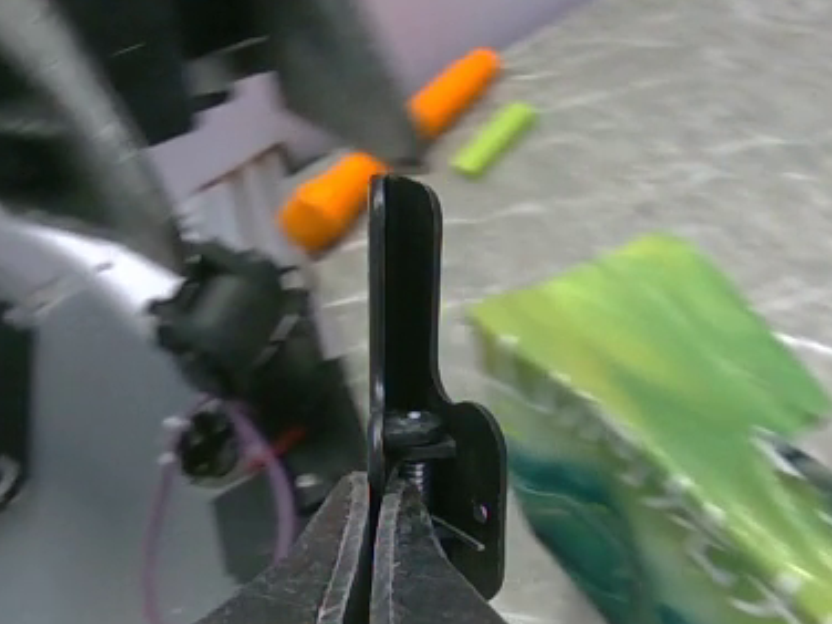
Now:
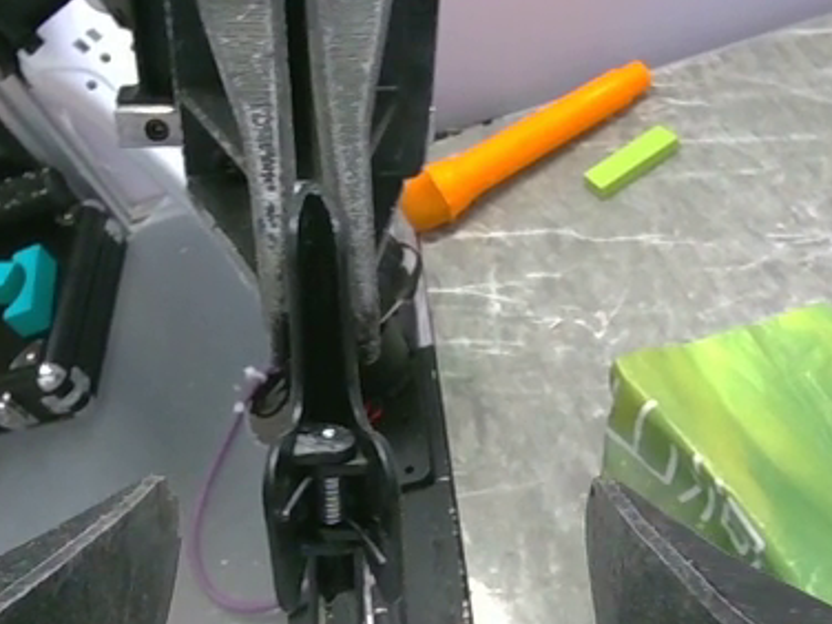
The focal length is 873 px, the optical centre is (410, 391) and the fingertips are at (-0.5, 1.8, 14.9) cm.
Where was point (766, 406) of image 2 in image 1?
[619, 325]
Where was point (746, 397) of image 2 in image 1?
[600, 321]
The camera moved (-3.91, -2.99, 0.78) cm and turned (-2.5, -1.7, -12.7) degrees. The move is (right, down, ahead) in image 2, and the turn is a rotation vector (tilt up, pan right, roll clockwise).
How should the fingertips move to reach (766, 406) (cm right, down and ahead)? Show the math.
Same point in image 1: (619, 325)
Lens distortion: small
Without the rotation = (619, 325) rotated by (2.5, 1.7, 12.7) degrees = (661, 337)
Shift in x = 661 - 766 = -105 px
Pixels from centre = 661 - 410 = 251 px
Depth = (focal length * move right - pixels from centre * move ahead) / shift = (873 * (-3.91) - 251 * 0.78) / (-105) = (-3413.43 - 195.78) / (-105) = -3609.21 / (-105) = 34.4 cm
Right of the camera = (x - centre x) * depth / focal length = (766 - 410) * 34.4 / 873 = 14.0 cm
Down from the camera = (y - centre y) * depth / focal length = (406 - 391) * 34.4 / 873 = 0.6 cm
Offset = (right, down, depth) - fingertips = (14.0, 0.6, 34.4) - (-0.5, 1.8, 14.9) = (14.5, -1.2, 19.5) cm
Between the fingers? no
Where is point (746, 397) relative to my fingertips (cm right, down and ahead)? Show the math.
Same point in image 1: (600, 321)
Lens distortion: small
Without the rotation = (600, 321) rotated by (2.5, 1.7, 12.7) degrees = (643, 329)
Shift in x = 643 - 746 = -103 px
Pixels from centre = 643 - 410 = 233 px
Depth = (focal length * move right - pixels from centre * move ahead) / shift = (873 * (-3.91) - 233 * 0.78) / (-103) = (-3413.43 - 181.74) / (-103) = -3595.17 / (-103) = 34.9 cm
Right of the camera = (x - centre x) * depth / focal length = (746 - 410) * 34.9 / 873 = 13.4 cm
Down from the camera = (y - centre y) * depth / focal length = (397 - 391) * 34.9 / 873 = 0.2 cm
Offset = (right, down, depth) - fingertips = (13.4, 0.2, 34.9) - (-0.5, 1.8, 14.9) = (13.9, -1.6, 20.0) cm
Between the fingers? no
